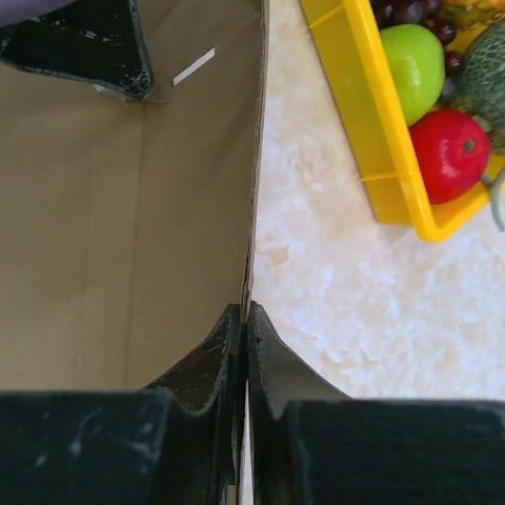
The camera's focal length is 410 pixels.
Input: If x were measured leftward from the right edge, which of the yellow tray seen at (343, 26) and the image centre would have the higher x, the object or the centre?
Output: the centre
Input: A hand reaching in from which edge of the photo is less likely to knock the box seen at (85, 216), left or right?
Output: right
